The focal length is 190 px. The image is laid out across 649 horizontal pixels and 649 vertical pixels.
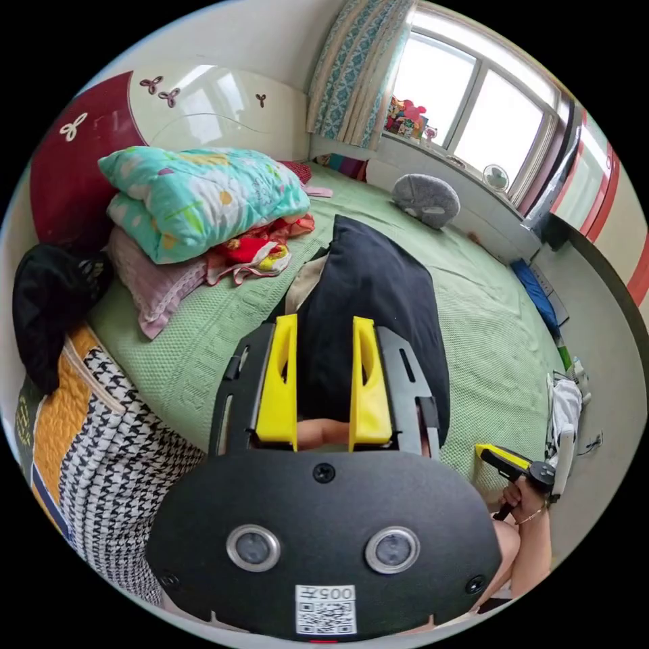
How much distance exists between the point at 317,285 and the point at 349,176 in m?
1.53

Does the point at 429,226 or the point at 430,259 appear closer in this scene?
the point at 430,259

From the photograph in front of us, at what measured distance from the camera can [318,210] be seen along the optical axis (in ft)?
2.29

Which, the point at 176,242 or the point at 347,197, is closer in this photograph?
the point at 176,242

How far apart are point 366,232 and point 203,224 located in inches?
11.54

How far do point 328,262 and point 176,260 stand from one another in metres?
0.27

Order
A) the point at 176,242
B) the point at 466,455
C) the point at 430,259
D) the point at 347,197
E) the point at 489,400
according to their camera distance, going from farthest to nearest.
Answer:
the point at 347,197 → the point at 430,259 → the point at 489,400 → the point at 466,455 → the point at 176,242

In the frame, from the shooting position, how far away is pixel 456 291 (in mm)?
589

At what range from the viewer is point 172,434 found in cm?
31.3

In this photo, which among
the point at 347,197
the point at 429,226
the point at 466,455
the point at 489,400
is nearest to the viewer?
the point at 466,455

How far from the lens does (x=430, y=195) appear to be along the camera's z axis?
863 millimetres

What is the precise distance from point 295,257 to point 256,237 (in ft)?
0.38

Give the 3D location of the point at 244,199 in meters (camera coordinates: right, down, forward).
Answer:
(-0.162, -0.253, 0.299)

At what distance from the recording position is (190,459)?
0.38m

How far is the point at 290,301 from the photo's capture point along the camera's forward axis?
26.7 cm

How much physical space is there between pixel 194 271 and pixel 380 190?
1451 mm

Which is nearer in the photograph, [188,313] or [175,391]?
[175,391]

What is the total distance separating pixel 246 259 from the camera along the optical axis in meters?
0.38

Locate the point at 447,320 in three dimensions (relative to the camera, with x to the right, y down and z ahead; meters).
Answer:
(0.342, -0.026, 0.476)

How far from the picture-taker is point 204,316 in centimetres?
31.5

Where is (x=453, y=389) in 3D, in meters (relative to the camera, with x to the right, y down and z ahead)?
(0.286, 0.136, 0.360)

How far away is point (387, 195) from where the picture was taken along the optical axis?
1.17 m

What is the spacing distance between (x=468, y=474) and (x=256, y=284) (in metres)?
0.61
